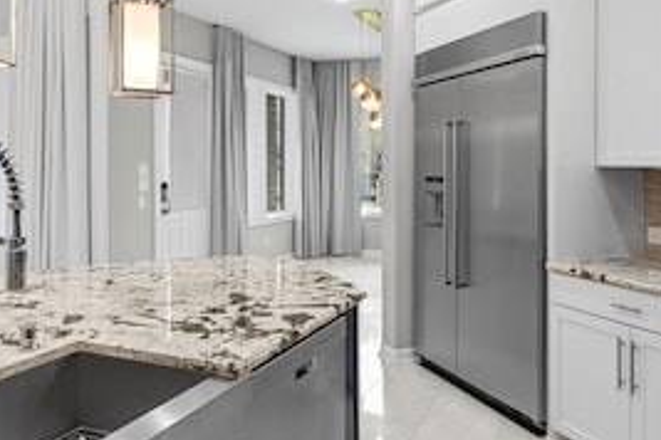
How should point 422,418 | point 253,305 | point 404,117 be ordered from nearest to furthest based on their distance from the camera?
1. point 253,305
2. point 422,418
3. point 404,117

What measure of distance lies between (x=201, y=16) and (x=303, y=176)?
280 centimetres

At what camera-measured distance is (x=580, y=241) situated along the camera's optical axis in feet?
9.67

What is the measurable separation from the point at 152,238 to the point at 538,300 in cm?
386

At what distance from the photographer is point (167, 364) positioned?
139 cm

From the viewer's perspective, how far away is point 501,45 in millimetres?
3111

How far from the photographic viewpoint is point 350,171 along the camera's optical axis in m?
8.64

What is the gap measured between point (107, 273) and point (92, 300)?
509 millimetres

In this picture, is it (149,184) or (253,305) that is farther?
(149,184)

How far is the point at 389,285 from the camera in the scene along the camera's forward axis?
162 inches

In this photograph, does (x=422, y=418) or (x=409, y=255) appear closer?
(x=422, y=418)

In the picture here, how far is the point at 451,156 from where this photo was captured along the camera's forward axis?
348 centimetres

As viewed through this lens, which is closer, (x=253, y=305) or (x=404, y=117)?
(x=253, y=305)

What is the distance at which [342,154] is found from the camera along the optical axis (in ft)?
28.1

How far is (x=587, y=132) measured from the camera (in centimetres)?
292

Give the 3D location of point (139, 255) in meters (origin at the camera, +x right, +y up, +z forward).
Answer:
(-1.73, -0.30, 5.65)

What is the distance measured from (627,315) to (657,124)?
828mm

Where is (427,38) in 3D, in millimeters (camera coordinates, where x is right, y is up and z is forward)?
(607, 1157, 3825)

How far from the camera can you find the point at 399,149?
13.0 feet

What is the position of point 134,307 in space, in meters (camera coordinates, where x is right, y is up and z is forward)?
(-0.57, -0.25, 1.81)

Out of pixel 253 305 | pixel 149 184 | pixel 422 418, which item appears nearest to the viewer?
pixel 253 305

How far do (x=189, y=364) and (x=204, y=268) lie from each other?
46.6 inches

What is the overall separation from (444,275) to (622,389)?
1291 mm
